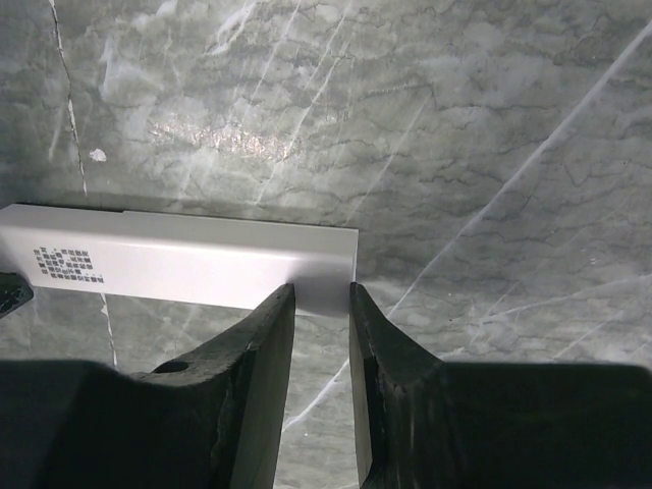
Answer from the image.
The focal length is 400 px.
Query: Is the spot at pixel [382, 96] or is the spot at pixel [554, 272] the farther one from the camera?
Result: the spot at pixel [554, 272]
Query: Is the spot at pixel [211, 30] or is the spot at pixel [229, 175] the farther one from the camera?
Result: the spot at pixel [229, 175]
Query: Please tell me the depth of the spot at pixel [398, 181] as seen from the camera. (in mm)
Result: 150 mm
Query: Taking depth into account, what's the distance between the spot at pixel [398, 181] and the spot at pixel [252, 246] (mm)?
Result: 59 mm
